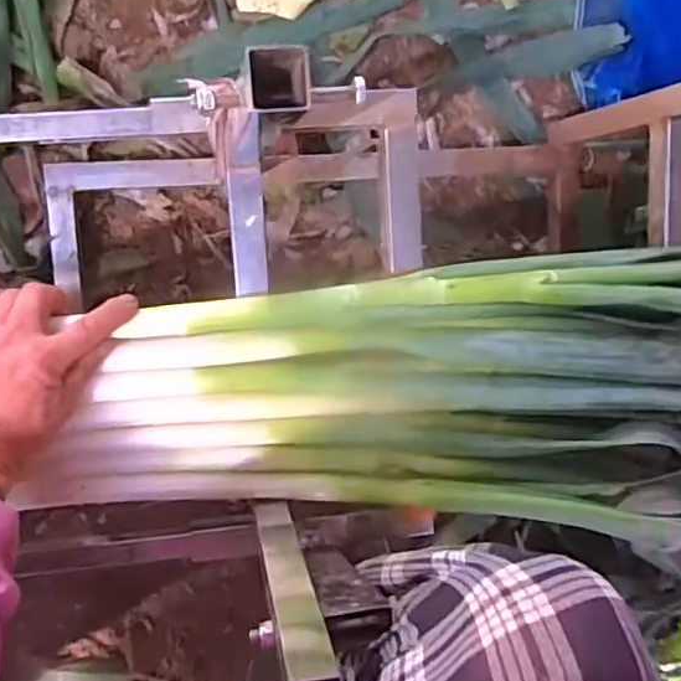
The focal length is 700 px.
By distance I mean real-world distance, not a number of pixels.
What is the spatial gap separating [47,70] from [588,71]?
56.2 centimetres

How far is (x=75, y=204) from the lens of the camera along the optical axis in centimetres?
69.0

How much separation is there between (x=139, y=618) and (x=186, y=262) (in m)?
0.375

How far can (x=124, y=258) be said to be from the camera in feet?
2.329

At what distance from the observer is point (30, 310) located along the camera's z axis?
1.514 feet

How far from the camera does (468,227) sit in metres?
0.759

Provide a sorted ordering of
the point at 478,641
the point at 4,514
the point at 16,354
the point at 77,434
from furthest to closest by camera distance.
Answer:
the point at 77,434, the point at 16,354, the point at 4,514, the point at 478,641

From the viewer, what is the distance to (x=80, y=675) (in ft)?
2.333

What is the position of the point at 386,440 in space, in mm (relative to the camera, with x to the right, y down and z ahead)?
(33, 75, 528)

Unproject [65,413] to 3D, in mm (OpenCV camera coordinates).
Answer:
(-191, 50, 475)

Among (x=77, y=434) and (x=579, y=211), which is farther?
(x=579, y=211)

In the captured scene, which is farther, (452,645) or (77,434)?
(77,434)

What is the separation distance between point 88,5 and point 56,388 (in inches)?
17.22

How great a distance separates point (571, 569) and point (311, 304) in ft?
0.822

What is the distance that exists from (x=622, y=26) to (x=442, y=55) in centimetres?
18.9

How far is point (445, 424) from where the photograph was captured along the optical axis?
53.2 cm

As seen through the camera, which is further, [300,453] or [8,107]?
[8,107]

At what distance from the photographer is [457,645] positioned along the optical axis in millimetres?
333

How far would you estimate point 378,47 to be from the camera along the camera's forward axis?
0.750m

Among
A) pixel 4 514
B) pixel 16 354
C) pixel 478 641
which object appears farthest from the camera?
pixel 16 354

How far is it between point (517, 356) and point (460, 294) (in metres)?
0.061

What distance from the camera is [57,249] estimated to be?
657mm

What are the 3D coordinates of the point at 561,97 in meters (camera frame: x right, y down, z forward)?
(0.242, -0.268, 0.789)
